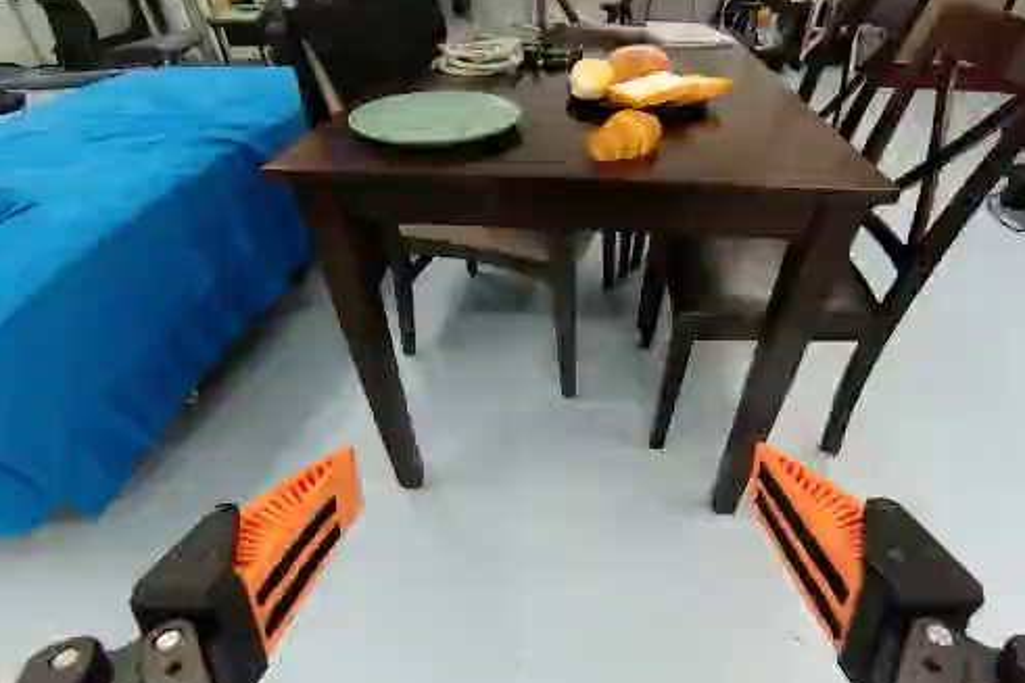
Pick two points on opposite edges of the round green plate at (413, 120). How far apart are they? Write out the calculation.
True span ≈ 25.2 cm
Opposite edges: (349, 120), (518, 120)
Apparent span = 518 − 349 = 169 px
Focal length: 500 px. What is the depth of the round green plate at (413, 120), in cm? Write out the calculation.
Distance from the camera = focal length × true span / apparent span = 500 × 25.2 / 169 = 74.6 cm
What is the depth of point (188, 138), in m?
1.311
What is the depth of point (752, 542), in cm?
102.7
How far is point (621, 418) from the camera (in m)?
1.282
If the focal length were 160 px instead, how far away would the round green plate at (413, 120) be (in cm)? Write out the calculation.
Distance from the camera = focal length × true span / apparent span = 160 × 25.2 / 169 = 23.9 cm
